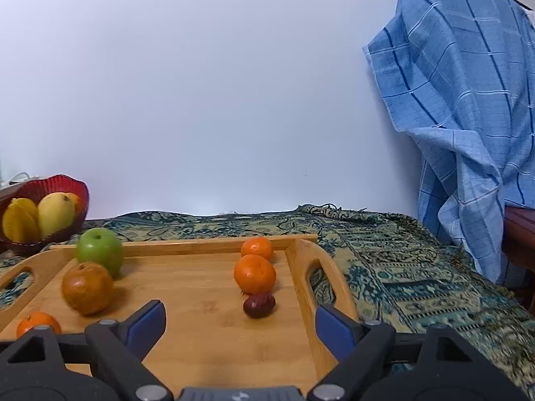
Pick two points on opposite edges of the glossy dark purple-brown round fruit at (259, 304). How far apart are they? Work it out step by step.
True span ≈ 2.8 cm
Endpoints: (243, 307), (275, 303)
Span in pixels = √((275 - 243)² + (307 - 303)²) = 32 px
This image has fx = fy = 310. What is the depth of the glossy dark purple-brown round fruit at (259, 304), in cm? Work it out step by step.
Distance = focal length × true span / span in pixels = 310 × 2.8 / 32 = 27.1 cm
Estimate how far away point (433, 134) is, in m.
0.475
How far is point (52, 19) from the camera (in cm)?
56.2
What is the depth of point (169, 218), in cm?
59.6
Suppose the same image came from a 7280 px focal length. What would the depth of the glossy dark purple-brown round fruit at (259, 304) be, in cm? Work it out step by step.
Distance = focal length × true span / span in pixels = 7280 × 2.8 / 32 = 637.0 cm
